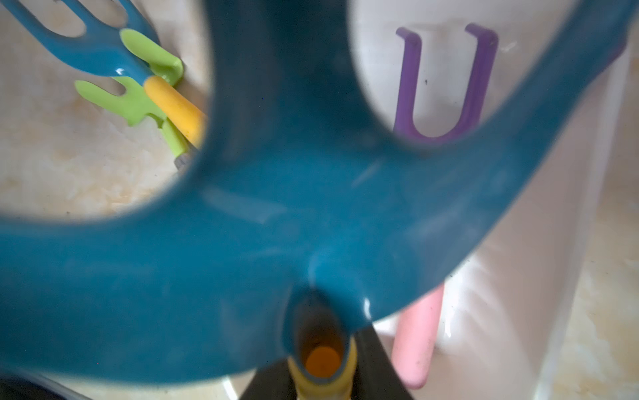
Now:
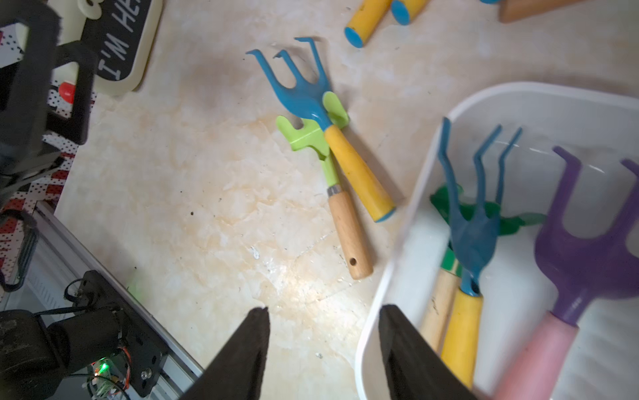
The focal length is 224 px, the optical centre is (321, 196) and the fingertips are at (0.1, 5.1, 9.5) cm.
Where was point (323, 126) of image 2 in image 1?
[141, 81]
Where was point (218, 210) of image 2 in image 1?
[69, 224]
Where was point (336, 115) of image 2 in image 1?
[163, 66]
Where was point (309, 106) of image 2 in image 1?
[112, 58]
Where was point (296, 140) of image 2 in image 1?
[129, 111]
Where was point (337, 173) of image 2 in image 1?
[181, 139]
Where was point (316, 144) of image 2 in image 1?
[153, 110]
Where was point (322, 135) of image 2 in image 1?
[146, 93]
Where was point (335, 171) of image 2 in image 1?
[178, 137]
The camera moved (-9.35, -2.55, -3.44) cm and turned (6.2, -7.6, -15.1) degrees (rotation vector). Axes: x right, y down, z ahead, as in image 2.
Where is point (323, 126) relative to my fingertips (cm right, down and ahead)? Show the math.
In image 1: (141, 81)
Lens distortion: small
Without the rotation = (141, 81) rotated by (-6.2, 7.6, 15.1) degrees = (220, 84)
Disparity in x = 220 − 323 = -103 px
Pixels from centre = 220 − 321 = -101 px
Depth = (focal length × move right − pixels from centre × move ahead) / disparity = (224 × (-9.35) − (-101) × (-3.44)) / (-103) = (-2094.4 − 347.44) / (-103) = -2441.84 / (-103) = 23.7 cm
Right of the camera ≈ 0.3 cm
Down from the camera ≈ -6.9 cm
From the fingertips = (right, down, depth) − fingertips = (0.3, -6.9, 23.7) − (0.1, 5.1, 9.5) = (0.2, -12.0, 14.2) cm
Between the fingers? no
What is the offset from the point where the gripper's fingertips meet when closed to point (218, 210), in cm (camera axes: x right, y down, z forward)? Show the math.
In image 1: (69, 224)
Lens distortion: small
Without the rotation = (69, 224) rotated by (-6.2, 7.6, 15.1) degrees = (125, 188)
Disparity in x = 125 − 218 = -93 px
Pixels from centre = 125 − 321 = -196 px
Depth = (focal length × move right − pixels from centre × move ahead) / disparity = (224 × (-9.35) − (-196) × (-3.44)) / (-93) = (-2094.4 − 674.24) / (-93) = -2768.64 / (-93) = 29.8 cm
Right of the camera ≈ -13.7 cm
Down from the camera ≈ 1.7 cm
From the fingertips = (right, down, depth) − fingertips = (-13.7, 1.7, 29.8) − (0.1, 5.1, 9.5) = (-13.8, -3.4, 20.3) cm
Between the fingers? no
